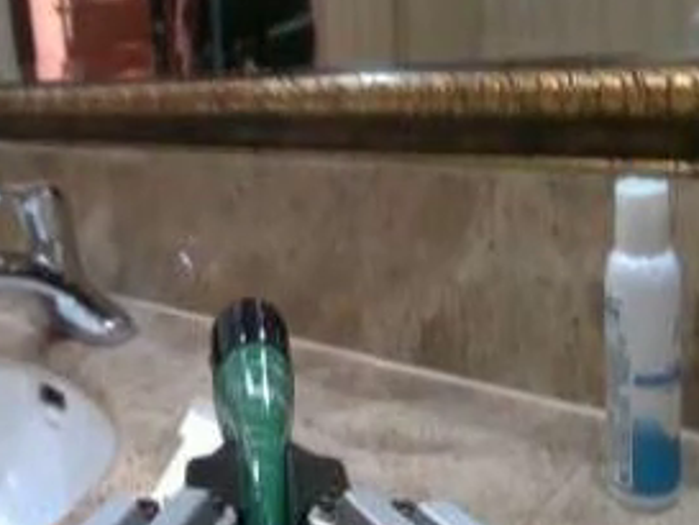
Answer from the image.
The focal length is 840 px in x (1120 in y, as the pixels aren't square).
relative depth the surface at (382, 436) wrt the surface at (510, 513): 9 centimeters
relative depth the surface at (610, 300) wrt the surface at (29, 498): -13 centimeters
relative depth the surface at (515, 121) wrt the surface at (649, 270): 10 centimeters
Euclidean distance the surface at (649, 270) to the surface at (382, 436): 20 centimeters
